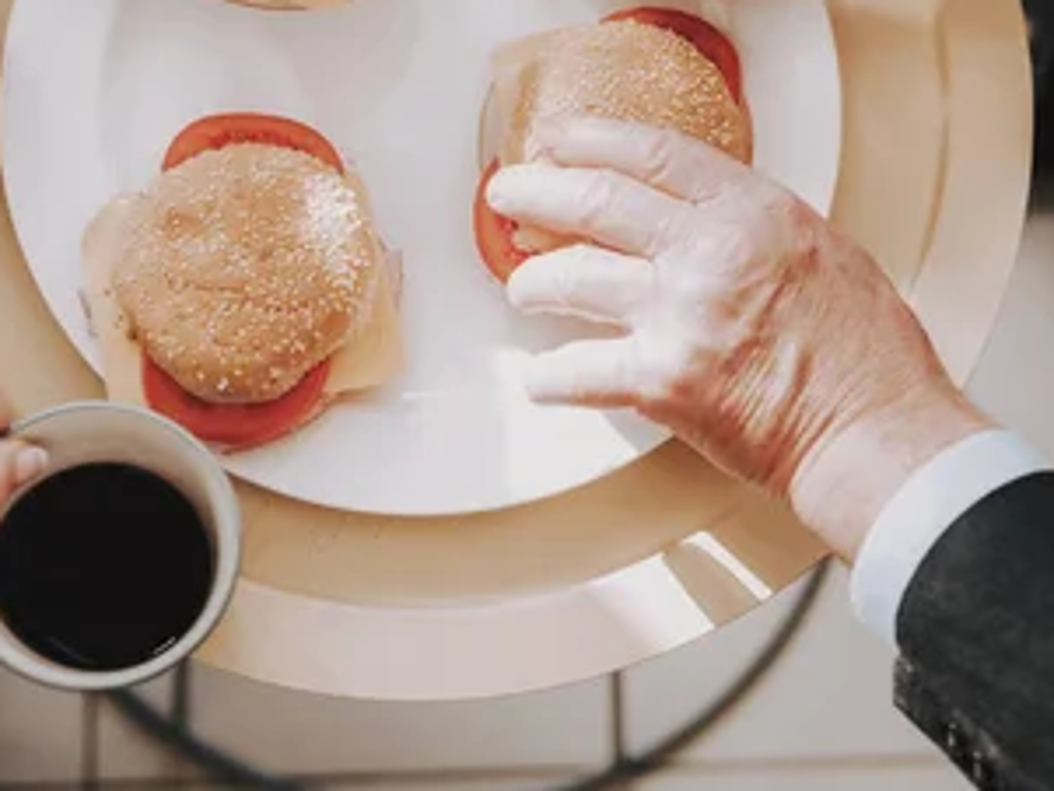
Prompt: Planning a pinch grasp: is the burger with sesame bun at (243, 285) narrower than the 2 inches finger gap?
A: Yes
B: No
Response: B

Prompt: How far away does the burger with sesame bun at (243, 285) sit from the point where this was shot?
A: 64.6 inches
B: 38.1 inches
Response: B

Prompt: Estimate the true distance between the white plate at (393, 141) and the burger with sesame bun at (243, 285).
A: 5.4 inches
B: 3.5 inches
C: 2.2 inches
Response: B

